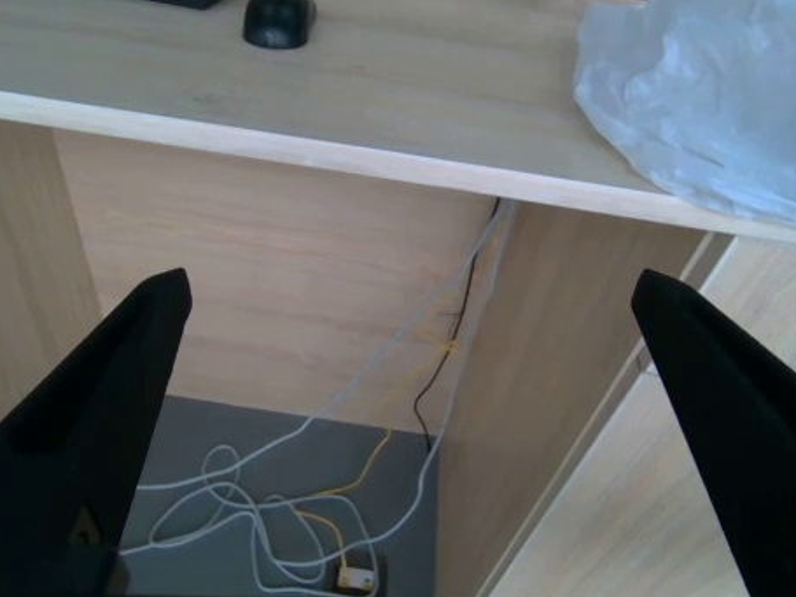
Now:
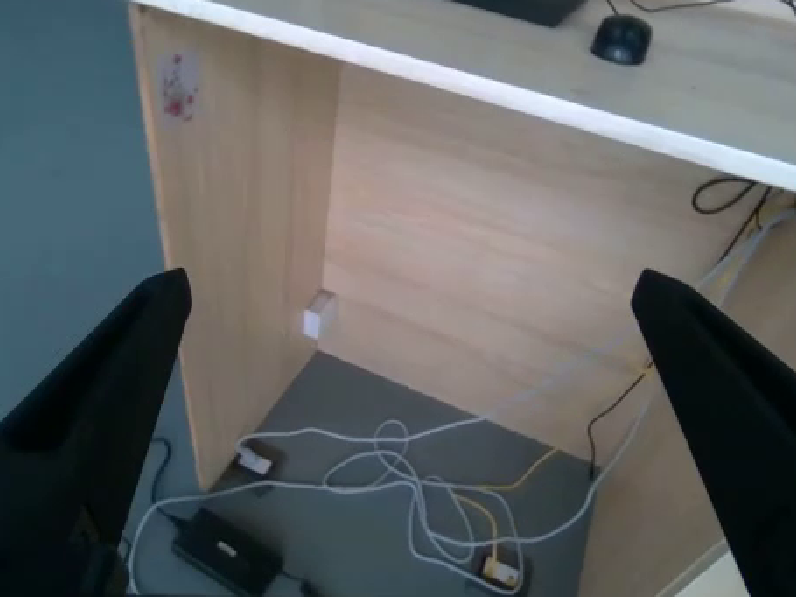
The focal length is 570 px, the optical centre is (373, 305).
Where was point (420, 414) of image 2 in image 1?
[250, 431]
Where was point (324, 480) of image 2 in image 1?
[150, 538]
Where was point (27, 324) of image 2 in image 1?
out of view
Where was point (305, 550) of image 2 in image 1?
out of view
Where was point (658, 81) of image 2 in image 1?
[319, 66]
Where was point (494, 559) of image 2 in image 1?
[345, 567]
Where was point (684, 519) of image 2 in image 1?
[498, 497]
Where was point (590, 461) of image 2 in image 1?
[424, 433]
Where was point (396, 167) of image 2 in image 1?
[139, 179]
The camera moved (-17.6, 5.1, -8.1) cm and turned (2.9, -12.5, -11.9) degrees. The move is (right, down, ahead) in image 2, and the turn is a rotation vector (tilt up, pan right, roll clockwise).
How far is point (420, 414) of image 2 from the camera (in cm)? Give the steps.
Match in image 1: (250, 431)
Lens distortion: small
Corrected for the turn = (250, 431) rotated by (-2.9, 12.5, 11.9) degrees = (349, 443)
Shift in x = 349 - 420 = -71 px
Pixels from centre = 349 - 373 = -24 px
Depth = (focal length * move right - pixels from centre * move ahead) / shift = (570 * (-17.6) - (-24) * (-8.1)) / (-71) = (-10032 - 194.4) / (-71) = -10226.4 / (-71) = 144.0 cm
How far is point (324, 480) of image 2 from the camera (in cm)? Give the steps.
Match in image 1: (150, 538)
Lens distortion: small
Corrected for the turn = (150, 538) rotated by (-2.9, 12.5, 11.9) degrees = (237, 519)
Shift in x = 237 - 324 = -87 px
Pixels from centre = 237 - 373 = -136 px
Depth = (focal length * move right - pixels from centre * move ahead) / shift = (570 * (-17.6) - (-136) * (-8.1)) / (-87) = (-10032 - 1101.6) / (-87) = -11133.6 / (-87) = 128.0 cm
